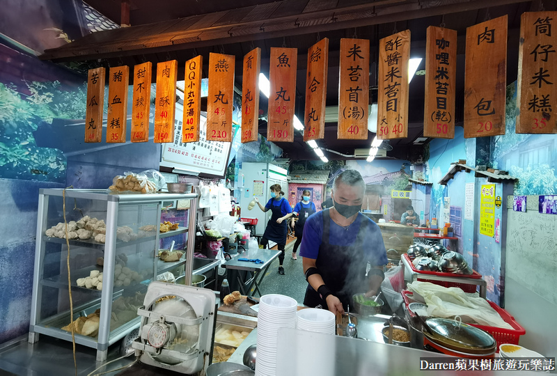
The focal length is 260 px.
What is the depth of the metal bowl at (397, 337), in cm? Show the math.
Edge pixels: (381, 332), (410, 337)
Actual size ≈ 21.1 cm
Apparent size = √((410 - 381)² + (337 - 332)²) = 29 px
Distance from the camera = focal length × actual size / apparent size = 260 × 21.1 / 29 = 189.2 cm
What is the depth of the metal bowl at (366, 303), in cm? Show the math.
Edge pixels: (353, 304), (383, 304)
Actual size ≈ 26.9 cm
Apparent size = 383 - 353 = 30 px
Distance from the camera = focal length × actual size / apparent size = 260 × 26.9 / 30 = 233.1 cm
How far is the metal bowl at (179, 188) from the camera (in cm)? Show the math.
Edge pixels: (167, 187), (192, 188)
Actual size ≈ 33.7 cm
Apparent size = √((192 - 167)² + (188 - 187)²) = 25 px
Distance from the camera = focal length × actual size / apparent size = 260 × 33.7 / 25 = 350.5 cm
